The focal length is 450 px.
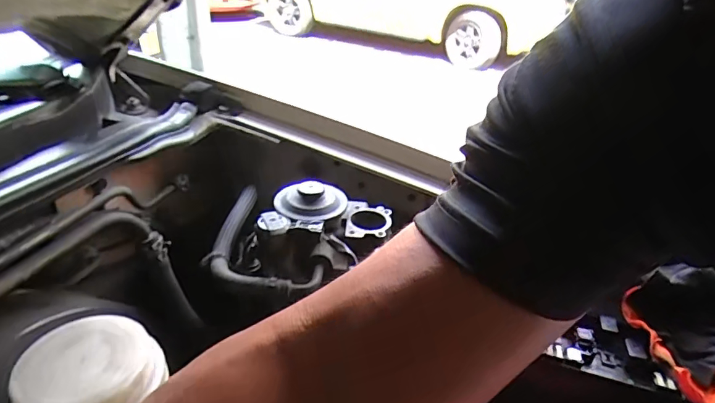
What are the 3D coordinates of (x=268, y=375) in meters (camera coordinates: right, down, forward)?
(-0.041, 0.081, 0.210)

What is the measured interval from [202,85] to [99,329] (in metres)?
0.311

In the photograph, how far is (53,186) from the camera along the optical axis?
31.9cm

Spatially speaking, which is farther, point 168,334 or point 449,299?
point 168,334

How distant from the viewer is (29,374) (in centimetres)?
24.8

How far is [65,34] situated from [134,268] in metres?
0.229

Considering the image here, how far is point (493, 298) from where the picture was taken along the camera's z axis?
7.28 inches

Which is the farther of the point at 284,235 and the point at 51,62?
the point at 51,62

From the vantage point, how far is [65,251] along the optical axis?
32.4 cm

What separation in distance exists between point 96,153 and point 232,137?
0.475ft

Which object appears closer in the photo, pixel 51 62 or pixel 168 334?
pixel 168 334

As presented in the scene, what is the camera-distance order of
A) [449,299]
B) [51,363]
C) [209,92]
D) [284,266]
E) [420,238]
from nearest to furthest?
[449,299] < [420,238] < [51,363] < [284,266] < [209,92]

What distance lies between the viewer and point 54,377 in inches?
9.76

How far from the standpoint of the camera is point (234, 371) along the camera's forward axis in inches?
8.39

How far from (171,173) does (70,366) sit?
0.244 meters

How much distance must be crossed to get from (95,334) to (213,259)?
111 mm

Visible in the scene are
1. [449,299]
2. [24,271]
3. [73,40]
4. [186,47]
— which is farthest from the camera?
[186,47]

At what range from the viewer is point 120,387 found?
9.76 inches

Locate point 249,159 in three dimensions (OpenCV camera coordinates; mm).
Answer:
(-120, -47, 495)

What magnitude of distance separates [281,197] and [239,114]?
0.153 meters

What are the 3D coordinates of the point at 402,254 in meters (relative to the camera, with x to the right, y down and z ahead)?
(0.021, 0.025, 0.210)

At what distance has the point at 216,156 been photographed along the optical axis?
48.6 cm

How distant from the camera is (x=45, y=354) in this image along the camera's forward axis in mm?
259
